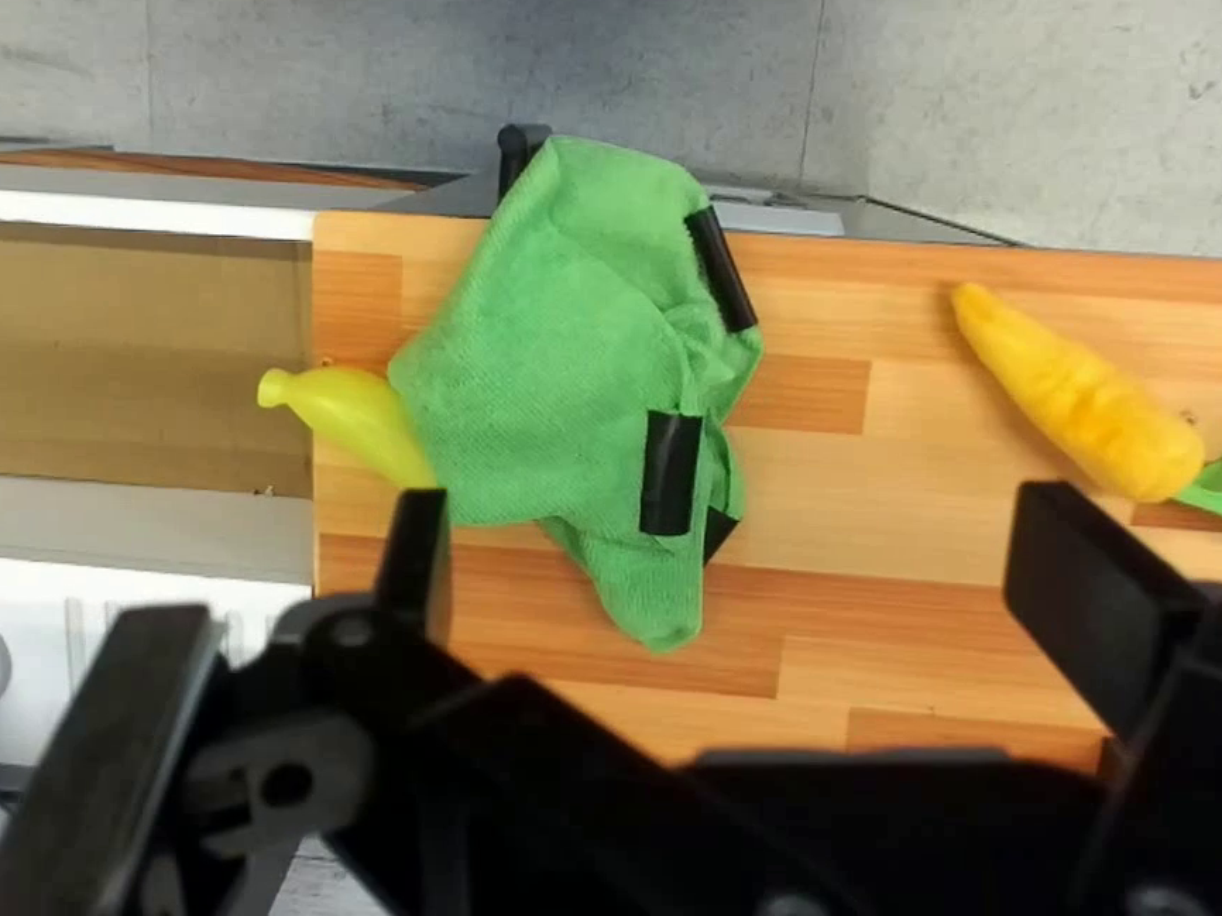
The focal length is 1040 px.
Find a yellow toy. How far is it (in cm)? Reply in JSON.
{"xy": [352, 411], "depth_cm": 41.0}
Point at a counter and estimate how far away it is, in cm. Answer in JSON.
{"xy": [900, 620], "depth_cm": 42.6}
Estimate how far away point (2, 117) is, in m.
1.01
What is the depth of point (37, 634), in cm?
47.4
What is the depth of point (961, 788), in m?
0.09
